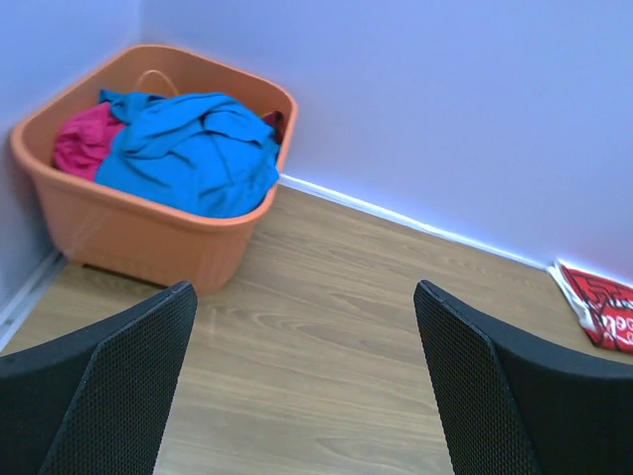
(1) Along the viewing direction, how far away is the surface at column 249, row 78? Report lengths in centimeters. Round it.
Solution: 65
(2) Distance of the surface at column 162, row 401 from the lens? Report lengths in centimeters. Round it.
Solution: 12
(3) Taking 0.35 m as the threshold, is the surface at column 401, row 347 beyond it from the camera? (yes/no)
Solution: yes
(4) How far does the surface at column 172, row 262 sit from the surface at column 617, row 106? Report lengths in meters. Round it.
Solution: 0.74
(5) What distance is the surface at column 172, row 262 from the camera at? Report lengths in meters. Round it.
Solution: 0.46
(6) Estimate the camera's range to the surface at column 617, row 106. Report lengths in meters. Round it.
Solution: 0.64
